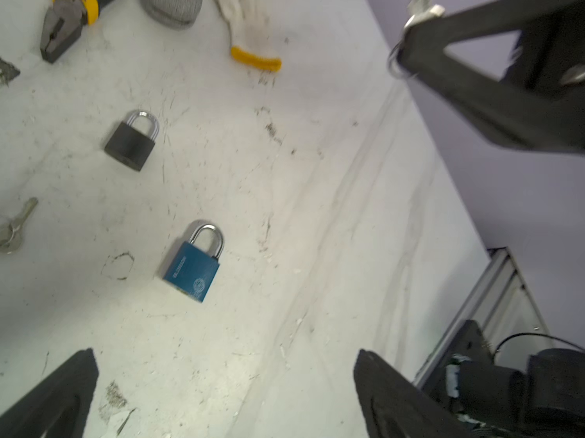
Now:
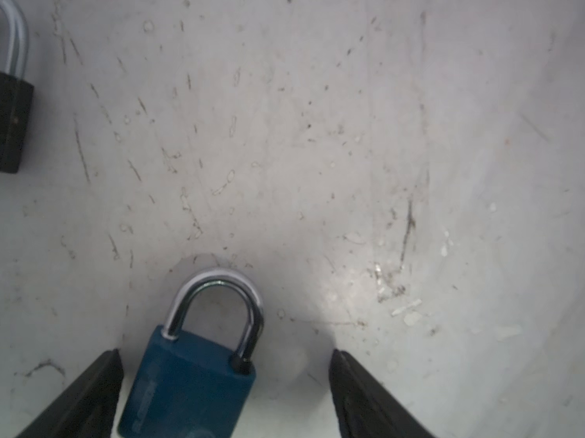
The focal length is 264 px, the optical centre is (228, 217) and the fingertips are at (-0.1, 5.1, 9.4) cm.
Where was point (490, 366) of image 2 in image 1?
[293, 283]
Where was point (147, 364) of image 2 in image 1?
[183, 250]
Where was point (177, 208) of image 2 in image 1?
[194, 201]
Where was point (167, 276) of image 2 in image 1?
[187, 225]
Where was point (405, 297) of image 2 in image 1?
[267, 252]
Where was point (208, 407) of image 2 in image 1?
[203, 270]
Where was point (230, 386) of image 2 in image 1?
[213, 262]
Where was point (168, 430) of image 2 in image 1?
[188, 277]
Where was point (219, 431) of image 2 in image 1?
[206, 280]
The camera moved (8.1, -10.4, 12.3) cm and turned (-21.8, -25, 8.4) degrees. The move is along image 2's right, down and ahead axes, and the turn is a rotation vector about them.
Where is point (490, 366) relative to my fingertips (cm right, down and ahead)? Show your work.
Match in image 1: (293, 283)
Lens distortion: small
With the camera's turn undone = (293, 283) rotated by (21.8, 25, -8.4) degrees = (443, 161)
Shift in y = 161 - 366 = -205 px
Pixels from centre = 161 - 217 = -56 px
Depth = (focal length * move down - pixels from centre * move ahead) / shift = (264 * (-10.4) - (-56) * 12.3) / (-205) = (-2745.6 - (-688.8)) / (-205) = -2056.8 / (-205) = 10.0 cm
Right of the camera ≈ 10.0 cm
Down from the camera ≈ 5.3 cm
From the fingertips = (right, down, depth) - fingertips = (10.0, 5.3, 10.0) - (-0.1, 5.1, 9.4) = (10.1, 0.2, 0.6) cm
Between the fingers? no
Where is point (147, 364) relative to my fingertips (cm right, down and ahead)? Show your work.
Match in image 1: (183, 250)
Lens distortion: small
With the camera's turn undone = (183, 250) rotated by (21.8, 25, -8.4) degrees = (300, 144)
Shift in y = 144 - 364 = -220 px
Pixels from centre = 144 - 217 = -73 px
Depth = (focal length * move down - pixels from centre * move ahead) / shift = (264 * (-10.4) - (-73) * 12.3) / (-220) = (-2745.6 - (-897.9)) / (-220) = -1847.7 / (-220) = 8.4 cm
Right of the camera ≈ -2.6 cm
Down from the camera ≈ 4.4 cm
From the fingertips = (right, down, depth) - fingertips = (-2.6, 4.4, 8.4) - (-0.1, 5.1, 9.4) = (-2.5, -0.7, -1.0) cm
Between the fingers? maybe
